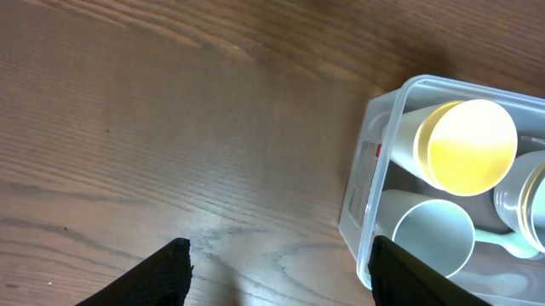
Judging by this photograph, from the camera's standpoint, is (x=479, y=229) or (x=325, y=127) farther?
(x=479, y=229)

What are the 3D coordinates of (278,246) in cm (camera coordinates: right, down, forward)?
(0.3, 11.0, 32.9)

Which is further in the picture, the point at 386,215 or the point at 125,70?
the point at 125,70

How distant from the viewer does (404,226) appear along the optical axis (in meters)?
0.315

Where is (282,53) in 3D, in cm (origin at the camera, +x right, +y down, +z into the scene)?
(0.8, -11.1, 30.4)

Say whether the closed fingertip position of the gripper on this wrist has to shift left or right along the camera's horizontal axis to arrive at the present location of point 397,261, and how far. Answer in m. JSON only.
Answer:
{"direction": "right", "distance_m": 0.034}

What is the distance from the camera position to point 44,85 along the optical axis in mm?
291

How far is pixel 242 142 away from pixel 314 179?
3.70 inches

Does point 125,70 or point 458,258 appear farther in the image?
point 125,70

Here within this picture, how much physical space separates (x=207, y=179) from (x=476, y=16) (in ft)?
1.180

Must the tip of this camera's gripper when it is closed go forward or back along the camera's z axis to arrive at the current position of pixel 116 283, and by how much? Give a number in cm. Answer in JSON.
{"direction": "back", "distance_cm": 3.2}

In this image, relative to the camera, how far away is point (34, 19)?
0.930ft

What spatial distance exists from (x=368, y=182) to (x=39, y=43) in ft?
1.182

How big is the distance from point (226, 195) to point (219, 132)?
0.241 feet

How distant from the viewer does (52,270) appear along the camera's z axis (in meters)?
0.315

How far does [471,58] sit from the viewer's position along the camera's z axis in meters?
0.318

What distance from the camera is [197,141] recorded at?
30.9 cm

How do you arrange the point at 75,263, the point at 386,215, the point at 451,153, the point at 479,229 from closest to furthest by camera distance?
the point at 451,153, the point at 386,215, the point at 75,263, the point at 479,229

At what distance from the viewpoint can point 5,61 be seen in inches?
11.27

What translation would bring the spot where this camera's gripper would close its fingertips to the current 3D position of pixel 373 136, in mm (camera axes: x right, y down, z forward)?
(97, -51, 176)

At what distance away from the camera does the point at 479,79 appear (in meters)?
0.322

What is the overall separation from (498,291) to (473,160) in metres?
0.246

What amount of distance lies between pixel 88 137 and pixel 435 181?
0.344 meters

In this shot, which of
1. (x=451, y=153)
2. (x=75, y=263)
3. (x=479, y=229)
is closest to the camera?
(x=451, y=153)

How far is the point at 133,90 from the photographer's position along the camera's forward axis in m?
0.298

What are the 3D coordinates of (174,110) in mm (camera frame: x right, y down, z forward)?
(-111, -48, 303)

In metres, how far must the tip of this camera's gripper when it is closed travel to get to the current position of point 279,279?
0.267
